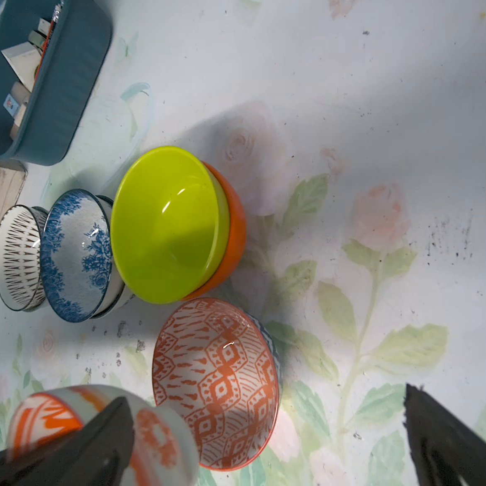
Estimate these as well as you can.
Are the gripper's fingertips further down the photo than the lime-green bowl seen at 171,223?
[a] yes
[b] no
[a]
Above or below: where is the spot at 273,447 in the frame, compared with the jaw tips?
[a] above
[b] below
[b]
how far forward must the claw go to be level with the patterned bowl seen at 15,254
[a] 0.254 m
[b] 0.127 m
[a]
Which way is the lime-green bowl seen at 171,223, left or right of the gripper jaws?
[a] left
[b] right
[a]
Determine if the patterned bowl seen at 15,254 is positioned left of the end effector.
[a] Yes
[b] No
[a]
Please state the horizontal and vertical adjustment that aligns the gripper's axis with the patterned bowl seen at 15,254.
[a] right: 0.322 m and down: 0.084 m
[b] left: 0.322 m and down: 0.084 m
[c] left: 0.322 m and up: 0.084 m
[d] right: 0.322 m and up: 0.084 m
[b]
